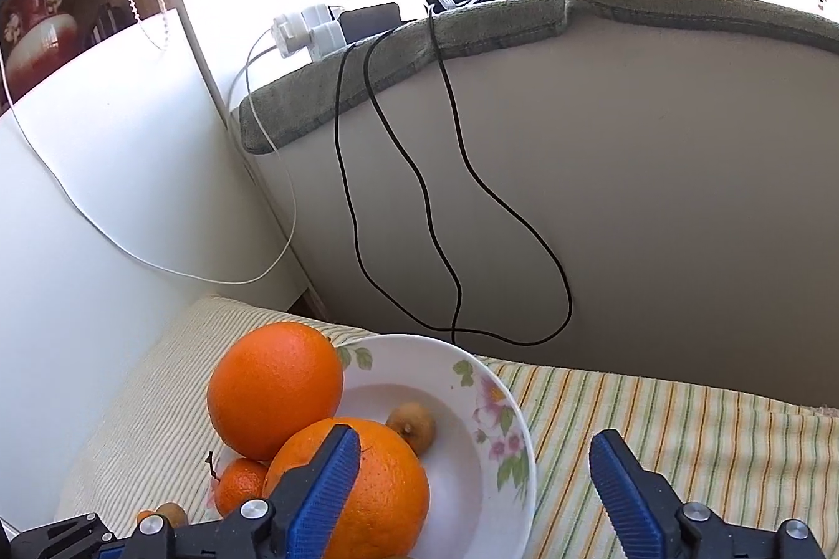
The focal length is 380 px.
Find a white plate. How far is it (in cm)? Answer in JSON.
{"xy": [481, 455], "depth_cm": 16.4}
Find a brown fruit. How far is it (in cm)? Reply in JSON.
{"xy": [412, 422], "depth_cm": 18.2}
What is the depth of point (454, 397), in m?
0.19
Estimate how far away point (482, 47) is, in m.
0.22
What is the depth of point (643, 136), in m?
0.23
